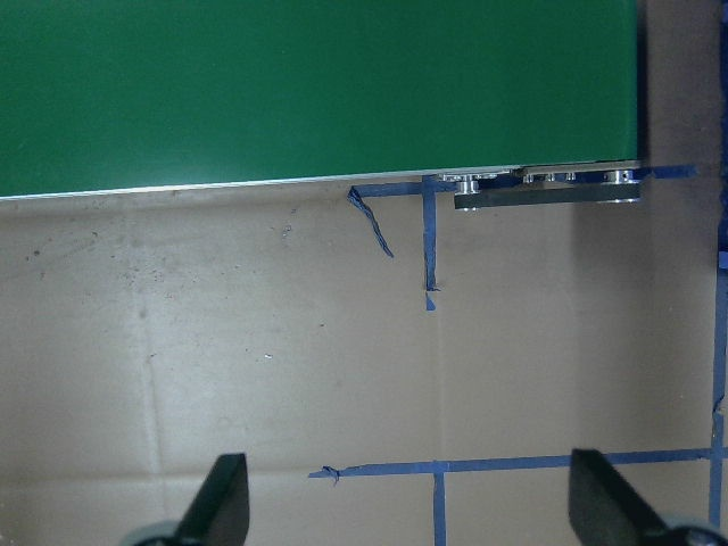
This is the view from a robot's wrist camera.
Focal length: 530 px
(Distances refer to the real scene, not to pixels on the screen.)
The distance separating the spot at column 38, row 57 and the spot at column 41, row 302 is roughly 20.2 centimetres.
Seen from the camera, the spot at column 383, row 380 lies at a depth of 45.1 centimetres.
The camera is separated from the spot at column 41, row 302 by 45.0 centimetres.
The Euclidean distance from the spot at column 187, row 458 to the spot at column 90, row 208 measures 22.9 centimetres.
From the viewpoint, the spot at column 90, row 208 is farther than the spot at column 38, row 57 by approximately 8.3 centimetres.
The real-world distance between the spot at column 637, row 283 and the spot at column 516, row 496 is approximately 20.9 centimetres.
